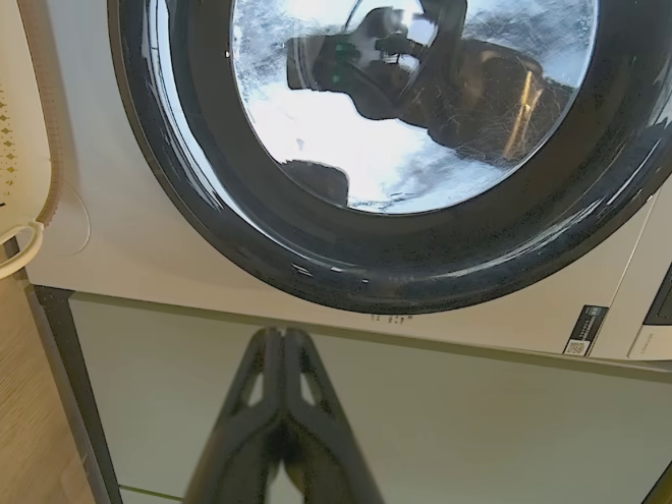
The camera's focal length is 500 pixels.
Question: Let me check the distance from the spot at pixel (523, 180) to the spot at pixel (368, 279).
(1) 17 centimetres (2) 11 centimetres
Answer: (1)

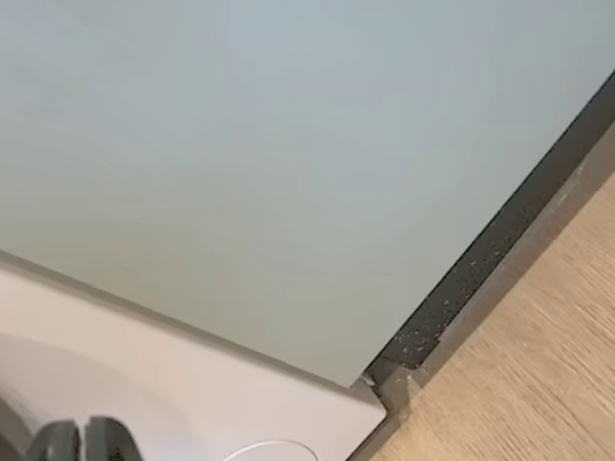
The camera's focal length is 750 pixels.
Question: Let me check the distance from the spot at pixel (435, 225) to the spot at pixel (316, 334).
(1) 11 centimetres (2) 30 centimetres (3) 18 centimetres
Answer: (1)

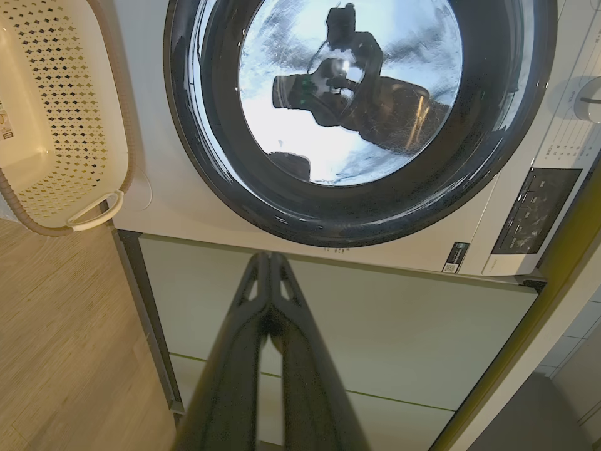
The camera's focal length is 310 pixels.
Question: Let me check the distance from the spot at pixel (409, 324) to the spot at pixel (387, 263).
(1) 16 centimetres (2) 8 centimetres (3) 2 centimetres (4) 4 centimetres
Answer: (1)

